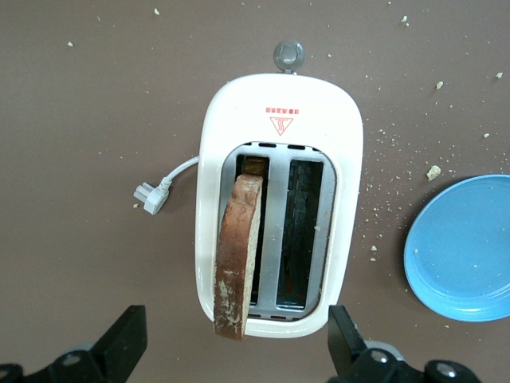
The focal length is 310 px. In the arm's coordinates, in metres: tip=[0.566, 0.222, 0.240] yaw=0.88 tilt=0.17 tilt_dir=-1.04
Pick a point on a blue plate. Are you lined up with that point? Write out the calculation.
Blue plate: pixel (457, 243)
Going straight down, the gripper lands at: (242, 290)
Offset right in the picture ~ 0.261 m
Offset up in the picture ~ -0.067 m, ignoring height (the point only appears above the landing spot because of the viewpoint)
Picture right, in the arm's axes = (cos(yaw), sin(yaw)) = (cos(0.88), sin(0.88)) = (0.637, 0.771)
Picture up, in the arm's axes = (-sin(yaw), cos(yaw)) = (-0.771, 0.637)
Move = offset right * picture right + offset up * picture up = 0.261 * (0.637, 0.771) + (-0.067) * (-0.771, 0.637) = (0.218, 0.159) m
Goal = tip + move = (0.566, 0.222) + (0.218, 0.159) = (0.784, 0.381) m
Length of the move = sqrt(0.218**2 + 0.159**2) = 0.270 m
Lined up (within 0.02 m)? 0.270 >= 0.02, so no
